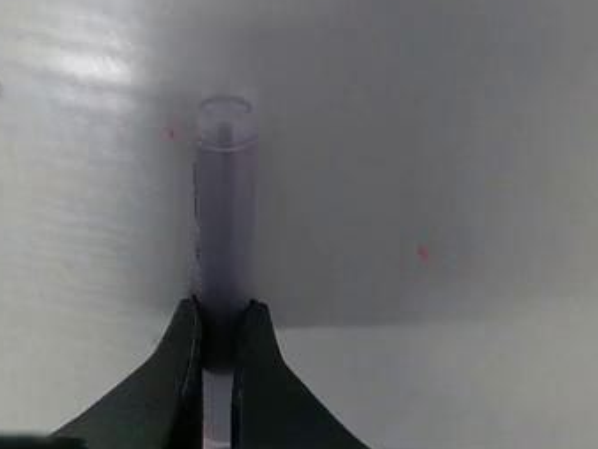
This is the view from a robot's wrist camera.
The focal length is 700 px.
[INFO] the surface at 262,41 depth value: 117 millimetres
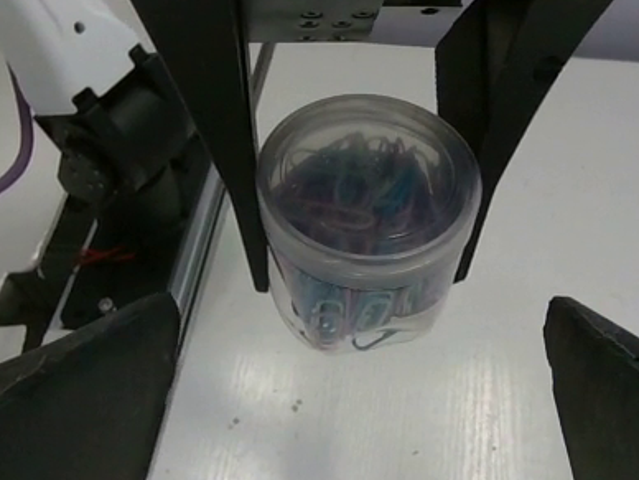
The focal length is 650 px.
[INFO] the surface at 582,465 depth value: 116 millimetres
